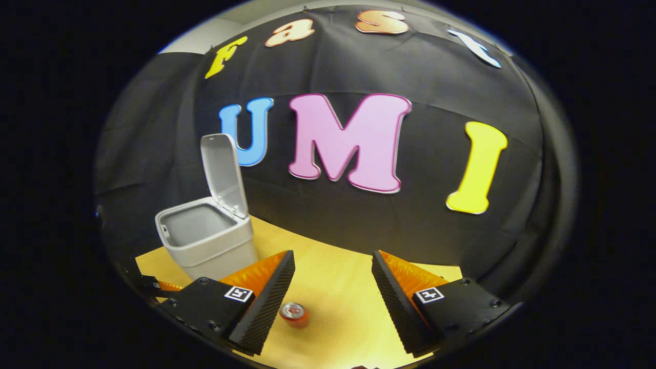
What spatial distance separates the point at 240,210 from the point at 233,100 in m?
0.55

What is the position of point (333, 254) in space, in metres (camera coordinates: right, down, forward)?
(0.014, 0.290, 0.592)

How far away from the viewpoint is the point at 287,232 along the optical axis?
2.314 ft

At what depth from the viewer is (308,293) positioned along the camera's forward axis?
392 mm

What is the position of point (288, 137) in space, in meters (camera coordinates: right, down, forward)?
(-0.134, -0.188, 0.491)

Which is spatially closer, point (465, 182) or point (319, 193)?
point (465, 182)

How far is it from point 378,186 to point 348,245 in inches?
12.13

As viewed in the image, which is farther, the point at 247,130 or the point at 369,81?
the point at 247,130

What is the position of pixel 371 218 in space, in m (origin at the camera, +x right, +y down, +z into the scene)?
(0.135, 0.108, 0.505)

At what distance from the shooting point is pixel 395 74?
31.1cm

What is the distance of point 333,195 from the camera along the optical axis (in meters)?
0.52

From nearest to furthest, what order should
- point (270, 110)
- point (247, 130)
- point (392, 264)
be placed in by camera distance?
point (392, 264), point (270, 110), point (247, 130)

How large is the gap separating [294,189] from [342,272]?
0.38m

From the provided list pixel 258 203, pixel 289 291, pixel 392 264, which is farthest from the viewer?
pixel 258 203

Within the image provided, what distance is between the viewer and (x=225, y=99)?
1.593 ft

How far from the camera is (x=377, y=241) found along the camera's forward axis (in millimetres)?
538

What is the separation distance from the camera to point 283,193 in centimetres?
60.7

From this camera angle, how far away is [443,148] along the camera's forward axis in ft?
1.11

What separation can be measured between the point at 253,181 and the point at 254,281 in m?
0.64

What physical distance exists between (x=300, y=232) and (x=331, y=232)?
0.519 ft

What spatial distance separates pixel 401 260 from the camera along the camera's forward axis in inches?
4.55

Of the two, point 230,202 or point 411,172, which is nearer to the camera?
point 230,202

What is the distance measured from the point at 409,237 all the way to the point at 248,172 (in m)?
0.69
